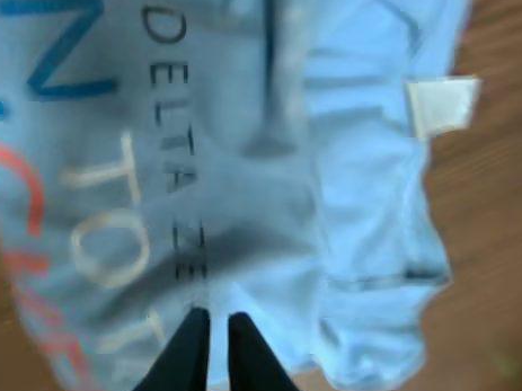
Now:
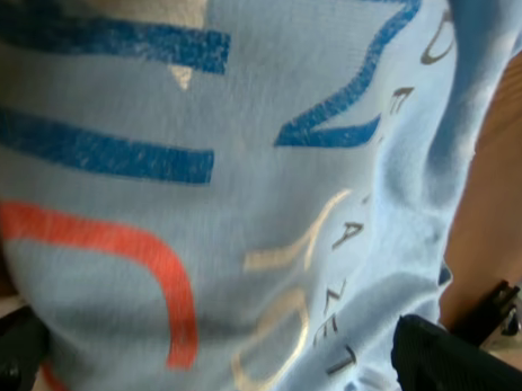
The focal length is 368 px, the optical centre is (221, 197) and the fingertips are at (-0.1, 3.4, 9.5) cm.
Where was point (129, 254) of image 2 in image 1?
[1, 162]
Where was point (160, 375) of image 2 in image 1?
[25, 237]
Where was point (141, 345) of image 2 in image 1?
[18, 218]
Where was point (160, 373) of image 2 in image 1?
[25, 236]
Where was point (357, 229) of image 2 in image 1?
[190, 177]
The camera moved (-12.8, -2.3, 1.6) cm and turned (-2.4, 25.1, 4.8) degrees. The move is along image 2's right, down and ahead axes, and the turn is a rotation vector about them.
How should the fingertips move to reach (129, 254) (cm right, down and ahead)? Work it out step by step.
Match in image 1: (1, 162)
Lens distortion: small
Without the rotation = (1, 162) rotated by (2.4, -25.1, -4.8) degrees = (-332, 161)
Parallax in x = -332 - 129 = -461 px
Pixels from centre = -332 - 221 = -553 px
Depth = (focal length × move right - pixels from centre × move ahead) / parallax = (368 × (-12.8) - (-553) × 1.6) / (-461) = (-4710.4 - (-884.8)) / (-461) = -3825.6 / (-461) = 8.3 cm
Right of the camera = (x - centre x) × depth / focal length = (129 - 221) × 8.3 / 368 = -2.1 cm
Down from the camera = (y - centre y) × depth / focal length = (254 - 197) × 8.3 / 368 = 1.3 cm
From the fingertips = (right, down, depth) - fingertips = (-2.1, 1.3, 8.3) - (-0.1, 3.4, 9.5) = (-2.0, -2.1, -1.2) cm
Between the fingers? no
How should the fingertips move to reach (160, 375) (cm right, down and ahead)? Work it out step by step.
Match in image 1: (25, 237)
Lens distortion: small
Without the rotation = (25, 237) rotated by (2.4, -25.1, -4.8) degrees = (-260, 269)
Parallax in x = -260 - 160 = -420 px
Pixels from centre = -260 - 221 = -481 px
Depth = (focal length × move right - pixels from centre × move ahead) / parallax = (368 × (-12.8) - (-481) × 1.6) / (-420) = (-4710.4 - (-769.6)) / (-420) = -3940.8 / (-420) = 9.4 cm
Right of the camera = (x - centre x) × depth / focal length = (160 - 221) × 9.4 / 368 = -1.6 cm
Down from the camera = (y - centre y) × depth / focal length = (375 - 197) × 9.4 / 368 = 4.5 cm
From the fingertips = (right, down, depth) - fingertips = (-1.6, 4.5, 9.4) - (-0.1, 3.4, 9.5) = (-1.5, 1.1, -0.1) cm
Between the fingers? maybe
